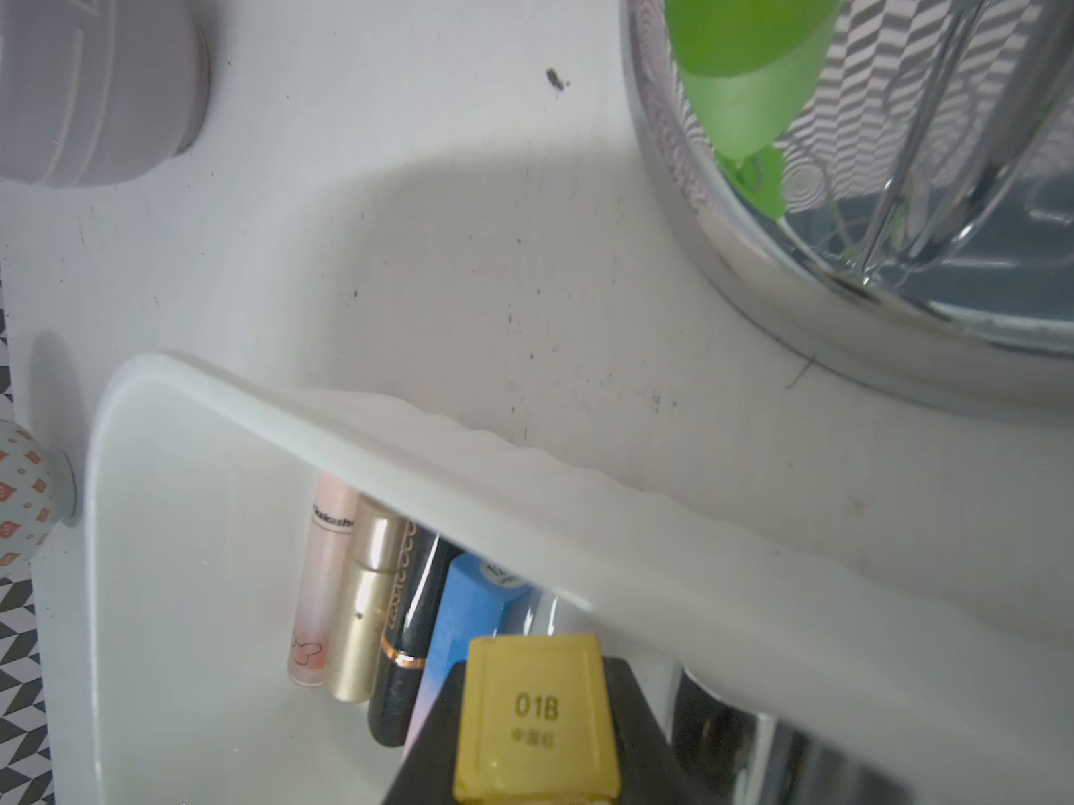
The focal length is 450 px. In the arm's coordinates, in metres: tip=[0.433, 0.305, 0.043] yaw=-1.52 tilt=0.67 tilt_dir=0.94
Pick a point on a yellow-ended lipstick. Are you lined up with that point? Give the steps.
Yellow-ended lipstick: at (535, 717)
Where the gripper would land if lowered straight down: (585, 624)
Offset right in the picture ≈ 0.014 m, ignoring height (the point only appears left of the landing spot because of the viewpoint)
Offset up in the picture ≈ 0.011 m, ignoring height (the point only appears below the landing spot because of the viewpoint)
Picture right, in the arm's axes = (cos(yaw), sin(yaw)) = (cos(-1.52), sin(-1.52)) = (0.051, -0.999)
Picture up, in the arm's axes = (-sin(yaw), cos(yaw)) = (0.999, 0.051)
Move = offset right × picture right + offset up × picture up = 0.014 × (0.051, -0.999) + 0.011 × (0.999, 0.051) = (0.012, -0.013) m
Goal = tip + move = (0.433, 0.305) + (0.012, -0.013) = (0.445, 0.292) m
Length of the move = √(0.012² + (-0.013)²) = 0.018 m
Lined up (within 0.02 m)? 0.018 < 0.02, so yes
